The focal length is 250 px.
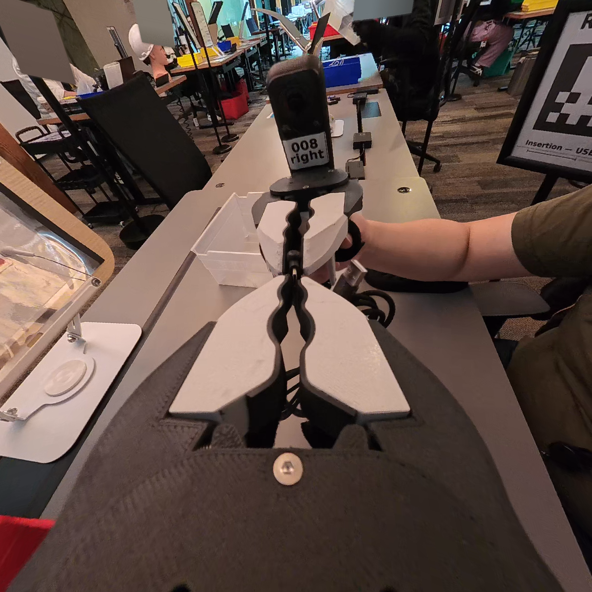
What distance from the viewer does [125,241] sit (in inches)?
74.52

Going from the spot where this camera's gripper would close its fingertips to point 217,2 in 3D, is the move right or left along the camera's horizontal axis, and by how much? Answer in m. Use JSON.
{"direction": "left", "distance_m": 1.012}

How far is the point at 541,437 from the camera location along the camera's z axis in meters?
0.34

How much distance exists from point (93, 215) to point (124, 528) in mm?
2942

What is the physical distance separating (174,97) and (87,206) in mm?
1428

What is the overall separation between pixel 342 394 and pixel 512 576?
0.131 ft

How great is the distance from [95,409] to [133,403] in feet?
1.43

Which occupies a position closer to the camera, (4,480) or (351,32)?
(4,480)

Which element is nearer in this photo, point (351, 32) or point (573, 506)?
point (573, 506)

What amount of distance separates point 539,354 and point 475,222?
0.757 feet

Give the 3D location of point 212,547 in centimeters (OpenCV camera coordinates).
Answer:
(-1.4, 4.1, 4.1)

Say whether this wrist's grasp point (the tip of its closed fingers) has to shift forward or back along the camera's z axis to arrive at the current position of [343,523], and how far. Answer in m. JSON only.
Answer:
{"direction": "back", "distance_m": 0.101}

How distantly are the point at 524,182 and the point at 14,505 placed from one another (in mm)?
2792

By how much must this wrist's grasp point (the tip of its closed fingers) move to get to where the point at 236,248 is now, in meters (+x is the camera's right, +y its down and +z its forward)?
(-0.143, -0.105, 0.449)

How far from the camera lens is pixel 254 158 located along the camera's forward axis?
1044mm

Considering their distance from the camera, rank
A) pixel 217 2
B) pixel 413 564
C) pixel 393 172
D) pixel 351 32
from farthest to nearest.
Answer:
1. pixel 217 2
2. pixel 351 32
3. pixel 393 172
4. pixel 413 564

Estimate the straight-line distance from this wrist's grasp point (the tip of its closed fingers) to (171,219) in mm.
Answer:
739

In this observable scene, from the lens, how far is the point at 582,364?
30.5 cm

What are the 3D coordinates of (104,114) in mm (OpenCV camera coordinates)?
(-590, -560, 768)

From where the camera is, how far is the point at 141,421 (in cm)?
6.2

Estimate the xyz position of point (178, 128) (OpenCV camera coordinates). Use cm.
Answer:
(-51.8, -73.7, 109.1)

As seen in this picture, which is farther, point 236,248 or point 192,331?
point 236,248

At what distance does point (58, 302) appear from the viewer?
0.33m

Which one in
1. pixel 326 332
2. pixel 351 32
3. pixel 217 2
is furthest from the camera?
pixel 217 2

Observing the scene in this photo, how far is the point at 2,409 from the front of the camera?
392 mm

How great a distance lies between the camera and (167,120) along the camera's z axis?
3.406 ft

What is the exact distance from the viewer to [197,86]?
3523 mm
